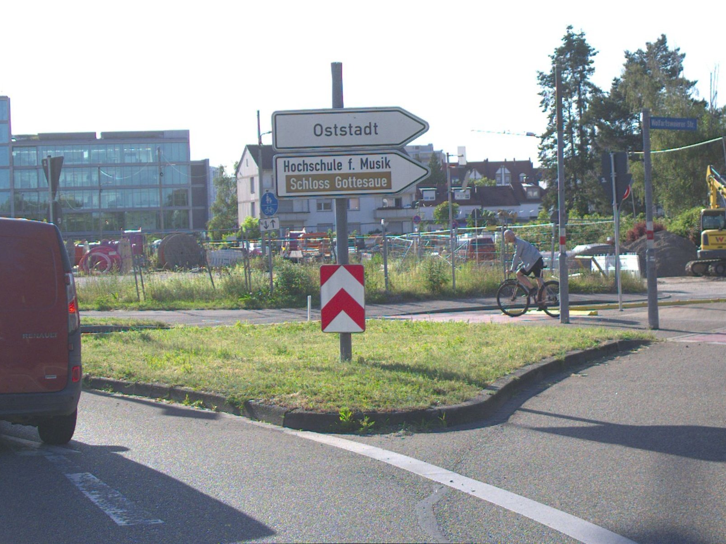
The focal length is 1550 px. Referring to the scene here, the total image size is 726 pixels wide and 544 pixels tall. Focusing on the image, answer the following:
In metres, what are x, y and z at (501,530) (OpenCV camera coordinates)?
(0.72, 1.33, 8.07)

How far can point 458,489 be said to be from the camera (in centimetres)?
939

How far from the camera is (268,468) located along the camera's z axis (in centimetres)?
1038

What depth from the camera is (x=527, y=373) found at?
616 inches

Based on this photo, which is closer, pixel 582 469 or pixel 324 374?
pixel 582 469

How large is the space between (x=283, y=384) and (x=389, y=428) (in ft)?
8.44

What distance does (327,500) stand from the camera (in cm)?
907

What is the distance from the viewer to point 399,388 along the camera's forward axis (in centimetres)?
1397

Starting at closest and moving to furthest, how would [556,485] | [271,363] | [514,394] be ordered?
[556,485]
[514,394]
[271,363]

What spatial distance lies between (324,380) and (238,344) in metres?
5.30

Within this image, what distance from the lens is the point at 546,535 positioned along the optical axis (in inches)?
312

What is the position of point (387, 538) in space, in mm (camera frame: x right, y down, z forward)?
(125, 1342, 7865)

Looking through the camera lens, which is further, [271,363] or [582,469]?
[271,363]

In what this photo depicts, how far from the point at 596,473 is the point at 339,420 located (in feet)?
11.4

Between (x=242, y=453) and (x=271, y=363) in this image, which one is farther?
(x=271, y=363)

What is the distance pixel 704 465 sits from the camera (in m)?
10.4

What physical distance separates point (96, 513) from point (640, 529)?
118 inches

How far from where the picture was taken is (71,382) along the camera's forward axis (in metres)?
11.2

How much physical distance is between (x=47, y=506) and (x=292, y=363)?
8015 millimetres

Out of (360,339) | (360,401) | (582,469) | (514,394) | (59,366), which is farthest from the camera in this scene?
(360,339)

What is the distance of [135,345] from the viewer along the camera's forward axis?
2051 cm

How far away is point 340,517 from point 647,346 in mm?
12917

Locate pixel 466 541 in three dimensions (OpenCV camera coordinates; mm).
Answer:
(522, 1348, 7840)
